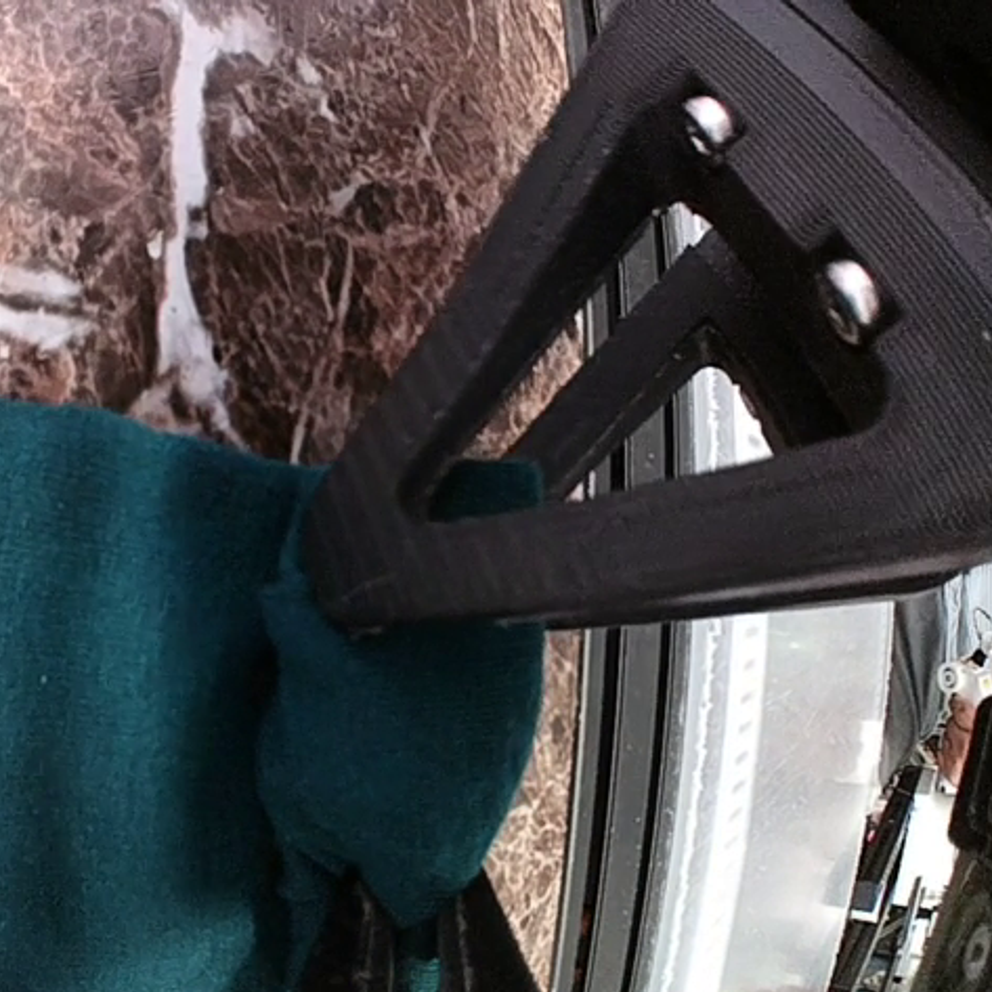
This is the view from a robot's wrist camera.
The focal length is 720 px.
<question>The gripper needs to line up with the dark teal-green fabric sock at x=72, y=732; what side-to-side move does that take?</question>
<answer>Roughly 3.8 cm to the left for the dark teal-green fabric sock at x=72, y=732.</answer>
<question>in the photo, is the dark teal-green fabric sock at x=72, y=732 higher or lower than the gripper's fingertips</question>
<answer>The dark teal-green fabric sock at x=72, y=732 is higher in the photo.</answer>
